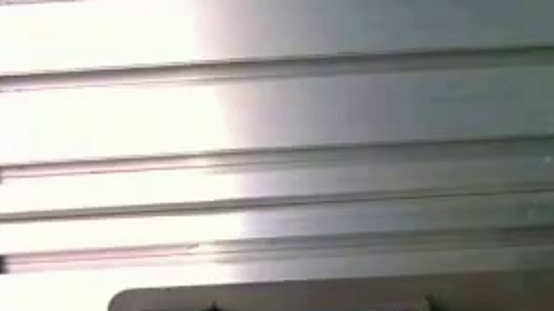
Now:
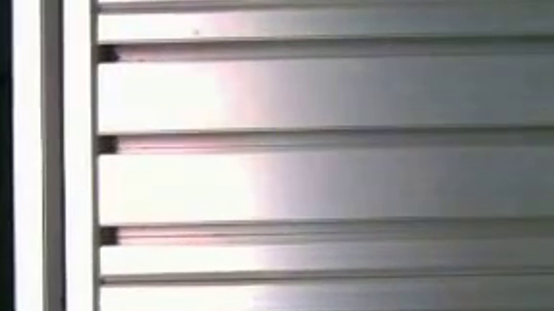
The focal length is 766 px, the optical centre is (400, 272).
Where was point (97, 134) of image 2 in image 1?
out of view
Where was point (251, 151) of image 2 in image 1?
[126, 88]
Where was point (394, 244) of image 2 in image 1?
[259, 174]
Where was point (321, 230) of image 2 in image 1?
[188, 163]
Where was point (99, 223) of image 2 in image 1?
out of view
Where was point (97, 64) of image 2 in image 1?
out of view
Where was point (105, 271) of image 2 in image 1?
out of view
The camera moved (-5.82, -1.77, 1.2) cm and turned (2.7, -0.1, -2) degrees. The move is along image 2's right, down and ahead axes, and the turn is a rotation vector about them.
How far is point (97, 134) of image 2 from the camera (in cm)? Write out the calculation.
Match in image 1: out of view, so can't triangulate
Estimated depth ~ 33.1 cm
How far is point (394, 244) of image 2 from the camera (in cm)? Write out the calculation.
Match in image 1: (259, 174)
Lens distortion: small
Corrected for the turn = (259, 174) rotated by (-2.7, 0.1, 2) degrees = (264, 206)
Parallax in x = 264 - 394 = -130 px
Pixels from centre = 264 - 400 = -136 px
Depth = (focal length * move right - pixels from centre * move ahead) / parallax = (766 * (-5.82) - (-136) * 1.2) / (-130) = (-4458.12 - (-163.2)) / (-130) = -4294.92 / (-130) = 33.0 cm
